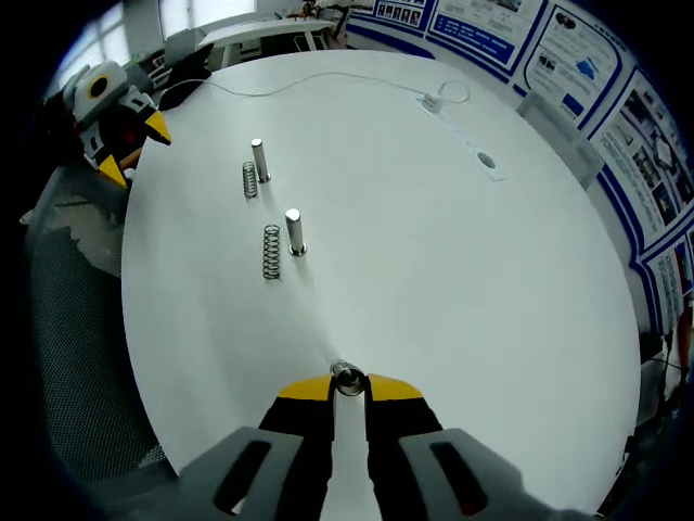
The point at column 359, row 205 and the point at column 207, row 427: which one is nearer to the camera? Reply in plain English.
In this photo, of the point at column 359, row 205 and the point at column 207, row 427, the one closer to the camera is the point at column 207, row 427.
distance from camera to the point at column 547, row 275? Reply in plain English.
The point at column 547, row 275 lies at roughly 25.2 centimeters from the camera.
Which one is closer to the lens, the point at column 232, row 197 or the point at column 382, row 343, in this image? Reply in plain English.
In the depth comparison of the point at column 232, row 197 and the point at column 382, row 343, the closer one is the point at column 382, row 343.
Based on this photo, what's the distance between the point at column 382, row 343 and the point at column 211, row 221? Reply in plain English.
In the real scene, the point at column 382, row 343 and the point at column 211, row 221 are separated by 21.6 centimeters, point to point.
Guess how far the point at column 355, row 220 is from the lens. Reply in plain English.
The point at column 355, row 220 is at a depth of 23.6 centimeters.
From the camera, how far is the point at column 211, row 221? Reply in plain English.
The camera is separated from the point at column 211, row 221 by 21.5 centimeters.
